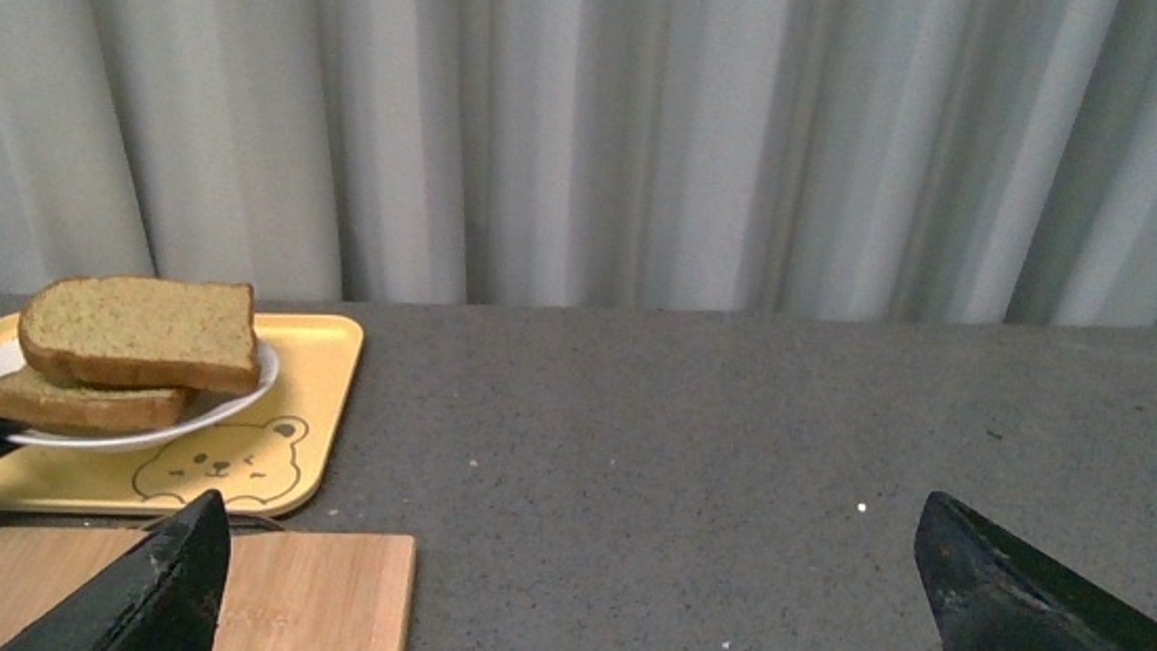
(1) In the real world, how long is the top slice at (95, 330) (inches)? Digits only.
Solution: 6
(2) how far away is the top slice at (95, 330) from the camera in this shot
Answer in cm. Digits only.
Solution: 53
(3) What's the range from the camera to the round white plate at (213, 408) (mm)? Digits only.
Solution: 538
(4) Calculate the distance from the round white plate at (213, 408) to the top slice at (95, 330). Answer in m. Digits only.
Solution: 0.09
